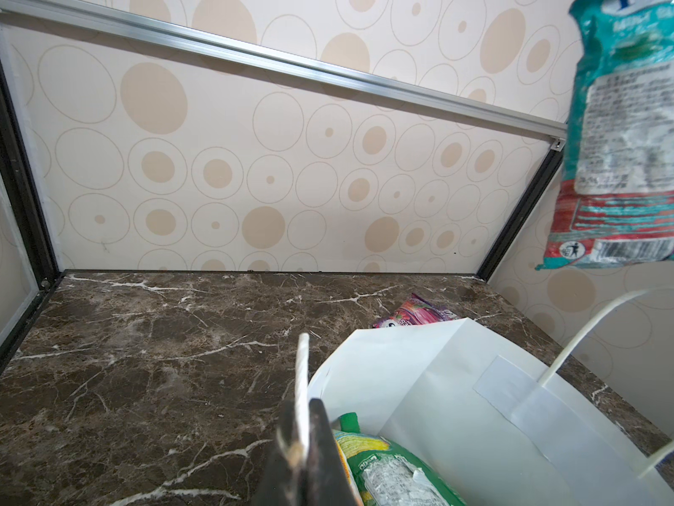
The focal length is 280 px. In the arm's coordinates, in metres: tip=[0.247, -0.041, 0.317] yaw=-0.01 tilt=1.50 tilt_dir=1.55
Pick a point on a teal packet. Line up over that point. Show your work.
Teal packet: at (632, 204)
Spot straight below the gripper: (299, 416)
Error right in the image ≈ 0.167 m
Error up in the image ≈ 0.085 m
Image right, in the arm's axes = (cos(yaw), sin(yaw)) = (cos(-0.01), sin(-0.01)) = (1.000, -0.010)
Image up, in the arm's axes = (-sin(yaw), cos(yaw)) = (0.010, 1.000)
Move = error right × image right + error up × image up = 0.167 × (1.000, -0.010) + 0.085 × (0.010, 1.000) = (0.168, 0.083) m
Target = tip + move = (0.247, -0.041) + (0.168, 0.083) = (0.415, 0.042) m
Distance to move = √(0.168² + 0.083²) = 0.187 m
Lined up before the move (within 0.02 m)? 0.187 ≥ 0.02, so no
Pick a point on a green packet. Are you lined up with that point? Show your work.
Green packet: at (394, 478)
Spot straight below the gripper: (299, 416)
Error right in the image ≈ 0.098 m
Error up in the image ≈ 0.046 m (as if seen from straight overhead; perspective puts the point's pixel below the landing spot)
Image right, in the arm's axes = (cos(yaw), sin(yaw)) = (cos(-0.01), sin(-0.01)) = (1.000, -0.010)
Image up, in the arm's axes = (-sin(yaw), cos(yaw)) = (0.010, 1.000)
Move = error right × image right + error up × image up = 0.098 × (1.000, -0.010) + 0.046 × (0.010, 1.000) = (0.098, 0.045) m
Target = tip + move = (0.247, -0.041) + (0.098, 0.045) = (0.345, 0.004) m
Distance to move = √(0.098² + 0.045²) = 0.108 m
Lined up (within 0.02 m)? 0.108 ≥ 0.02, so no
